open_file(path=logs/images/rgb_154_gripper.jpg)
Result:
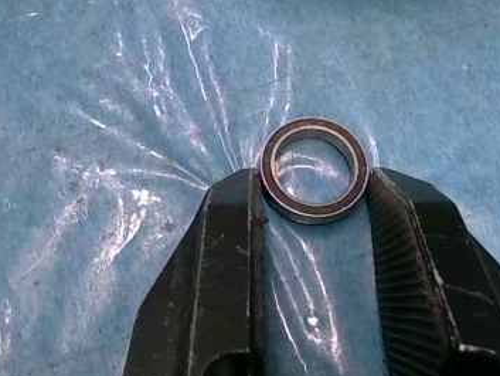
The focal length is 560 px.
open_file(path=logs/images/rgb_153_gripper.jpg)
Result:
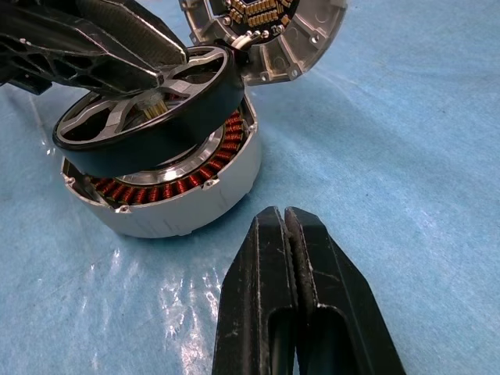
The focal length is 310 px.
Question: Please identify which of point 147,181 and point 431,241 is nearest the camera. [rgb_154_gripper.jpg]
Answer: point 431,241

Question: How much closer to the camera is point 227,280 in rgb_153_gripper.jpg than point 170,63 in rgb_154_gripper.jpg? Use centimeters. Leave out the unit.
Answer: 4.8

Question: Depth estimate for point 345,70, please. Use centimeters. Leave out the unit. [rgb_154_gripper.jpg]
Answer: 11.7

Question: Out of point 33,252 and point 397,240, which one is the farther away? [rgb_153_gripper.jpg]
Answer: point 33,252

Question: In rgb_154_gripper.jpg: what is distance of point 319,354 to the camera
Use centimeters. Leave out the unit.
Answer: 9.3

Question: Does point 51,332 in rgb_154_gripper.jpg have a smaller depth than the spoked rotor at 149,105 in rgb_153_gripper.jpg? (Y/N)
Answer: Y.

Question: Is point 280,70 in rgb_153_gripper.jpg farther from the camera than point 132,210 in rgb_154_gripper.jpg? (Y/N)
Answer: Y.

